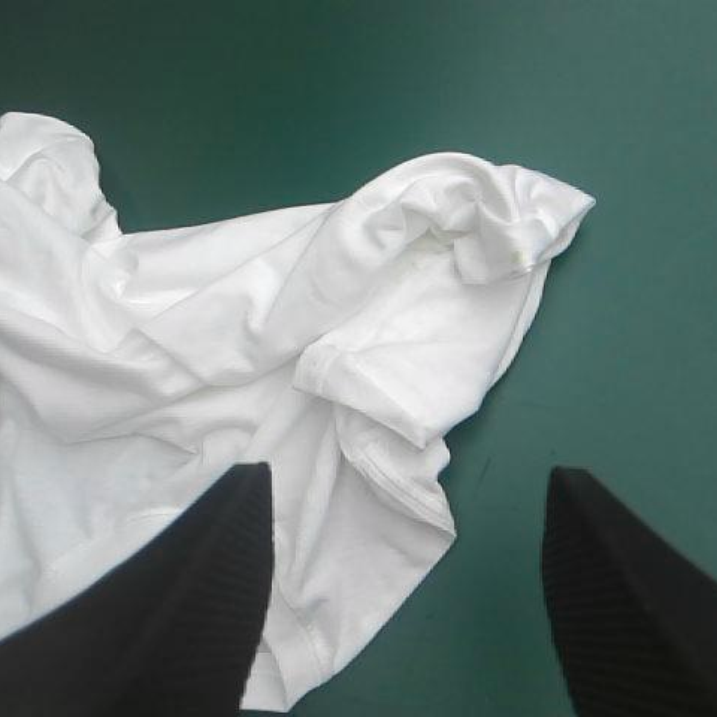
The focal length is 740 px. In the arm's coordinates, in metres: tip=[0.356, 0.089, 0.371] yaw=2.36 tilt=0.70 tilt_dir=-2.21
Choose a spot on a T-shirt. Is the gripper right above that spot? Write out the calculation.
T-shirt: at (191, 387)
Where the gripper would land: (465, 561)
Error right in the image ≈ -0.158 m
Error up in the image ≈ 0.095 m
Image right, in the arm's axes = (cos(yaw), sin(yaw)) = (cos(2.36), sin(2.36)) = (-0.710, 0.704)
Image up, in the arm's axes = (-sin(yaw), cos(yaw)) = (-0.704, -0.710)
Move = error right × image right + error up × image up = -0.158 × (-0.710, 0.704) + 0.095 × (-0.704, -0.710) = (0.045, -0.179) m
Target = tip + move = (0.356, 0.089) + (0.045, -0.179) = (0.401, -0.090) m
Distance to move = √(0.045² + (-0.179)²) = 0.185 m
Lined up (within 0.02 m)? 0.185 ≥ 0.02, so no
